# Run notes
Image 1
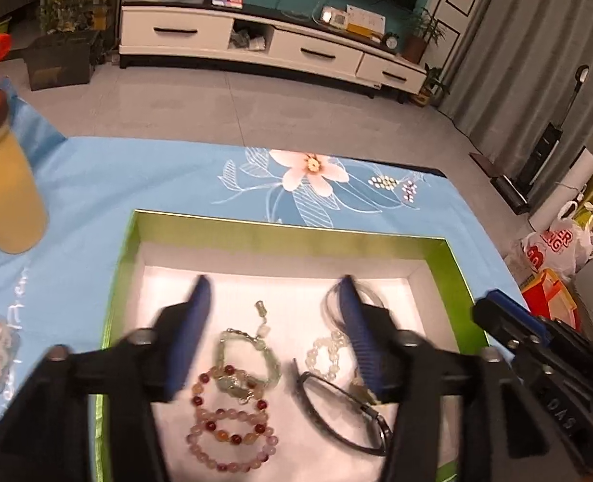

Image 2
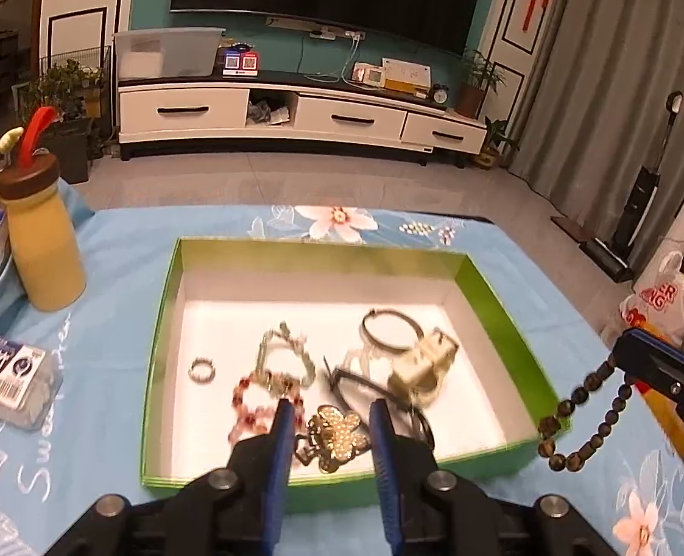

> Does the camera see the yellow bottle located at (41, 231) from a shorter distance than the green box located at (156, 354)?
No
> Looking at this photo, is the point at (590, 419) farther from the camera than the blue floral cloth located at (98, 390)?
Yes
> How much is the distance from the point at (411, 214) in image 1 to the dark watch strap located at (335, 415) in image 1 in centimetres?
About 29.4 centimeters
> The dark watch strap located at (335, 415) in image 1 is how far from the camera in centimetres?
About 20.7 centimeters
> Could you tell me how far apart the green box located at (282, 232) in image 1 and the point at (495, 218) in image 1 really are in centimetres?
About 170.6 centimeters
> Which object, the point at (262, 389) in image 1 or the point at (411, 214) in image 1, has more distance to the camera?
The point at (411, 214) in image 1
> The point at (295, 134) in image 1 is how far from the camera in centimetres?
About 129.9 centimeters
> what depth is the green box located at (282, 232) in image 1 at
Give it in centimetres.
About 21.6 centimeters
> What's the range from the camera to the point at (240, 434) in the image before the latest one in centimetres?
About 17.5 centimeters
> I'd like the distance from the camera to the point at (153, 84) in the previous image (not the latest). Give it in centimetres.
About 121.9 centimeters
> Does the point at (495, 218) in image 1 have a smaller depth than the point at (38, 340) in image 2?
No
